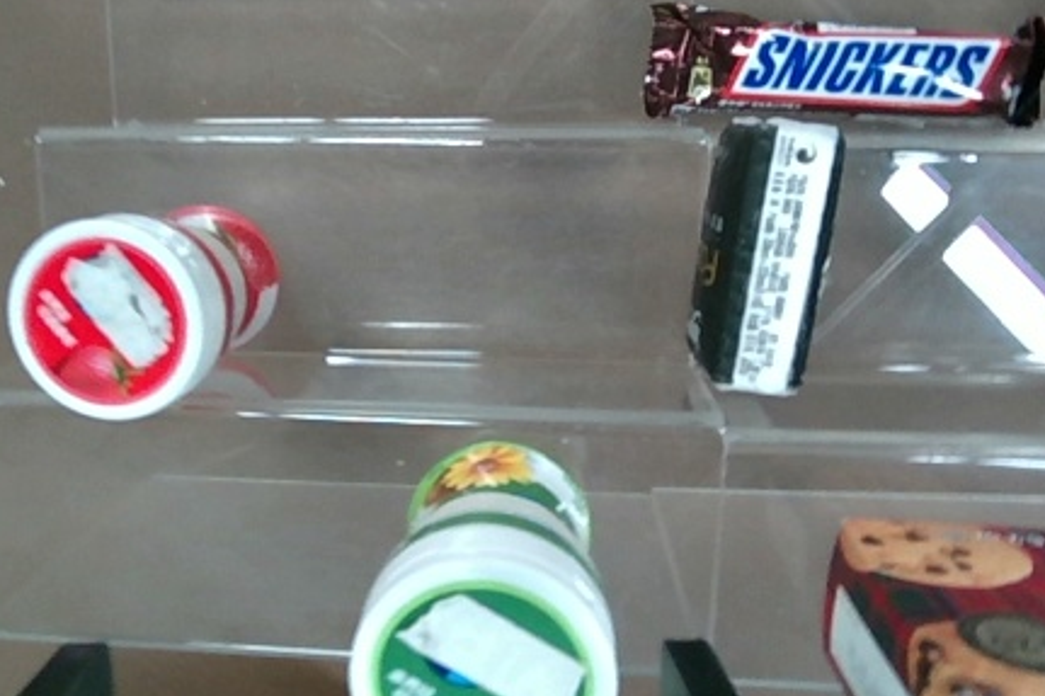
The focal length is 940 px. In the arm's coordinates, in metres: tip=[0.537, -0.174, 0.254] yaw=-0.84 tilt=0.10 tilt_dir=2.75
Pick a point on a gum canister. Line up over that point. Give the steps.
Gum canister: at (483, 648)
Where the gripper would land: (421, 553)
Offset right in the picture ≈ 0.014 m
Offset up in the picture ≈ -0.016 m
Picture right, in the arm's axes = (cos(yaw), sin(yaw)) = (cos(-0.84), sin(-0.84)) = (0.667, -0.745)
Picture up, in the arm's axes = (-sin(yaw), cos(yaw)) = (0.745, 0.667)
Move = offset right × picture right + offset up × picture up = 0.014 × (0.667, -0.745) + (-0.016) × (0.745, 0.667) = (-0.003, -0.021) m
New position = tip + move = (0.537, -0.174) + (-0.003, -0.021) = (0.534, -0.195) m
Length of the move = √((-0.003)² + (-0.021)²) = 0.021 m
Lined up already (within 0.02 m)? 0.021 ≥ 0.02, so no
